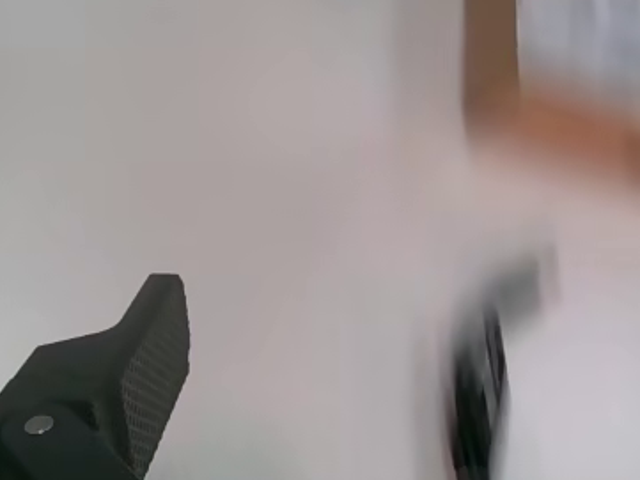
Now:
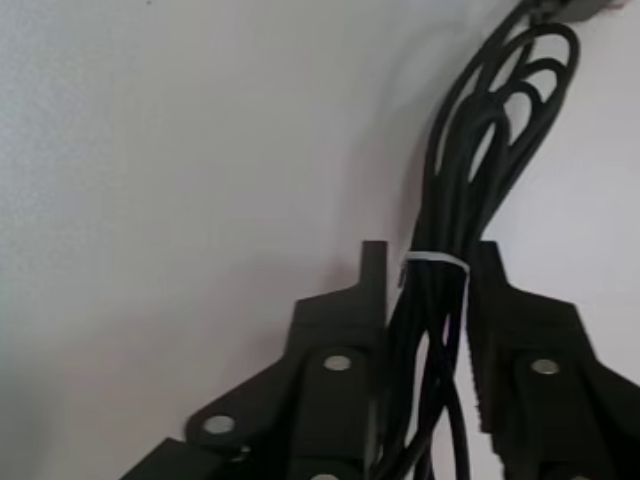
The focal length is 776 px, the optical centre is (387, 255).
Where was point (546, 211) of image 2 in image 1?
[609, 436]
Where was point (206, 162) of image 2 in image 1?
[407, 437]
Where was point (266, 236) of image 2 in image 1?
[447, 477]
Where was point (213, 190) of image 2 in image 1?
[413, 454]
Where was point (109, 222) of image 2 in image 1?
out of view
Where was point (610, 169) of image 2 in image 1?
out of view
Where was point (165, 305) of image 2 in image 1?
out of view
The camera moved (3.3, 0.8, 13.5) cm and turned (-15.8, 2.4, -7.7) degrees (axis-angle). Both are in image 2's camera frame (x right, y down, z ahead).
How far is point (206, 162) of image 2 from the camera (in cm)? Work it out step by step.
Match in image 1: (407, 437)
Lens distortion: small
Corrected for the turn = (407, 437) rotated by (15.8, -2.4, 7.7) degrees = (365, 219)
Parallax in x = 365 - 206 = 159 px
Pixels from centre = 365 - 387 = -22 px
Depth = (focal length × move right - pixels from centre × move ahead) / parallax = (776 × 3.3 - (-22) × 13.5) / 159 = (2560.8 - (-297)) / 159 = 2857.8 / 159 = 18.0 cm
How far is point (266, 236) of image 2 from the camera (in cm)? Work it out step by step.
Match in image 1: (447, 477)
Lens distortion: small
Corrected for the turn = (447, 477) rotated by (15.8, -2.4, 7.7) degrees = (398, 261)
Parallax in x = 398 - 266 = 132 px
Pixels from centre = 398 - 387 = 11 px
Depth = (focal length × move right - pixels from centre × move ahead) / parallax = (776 × 3.3 - 11 × 13.5) / 132 = (2560.8 - 148.5) / 132 = 2412.3 / 132 = 18.3 cm
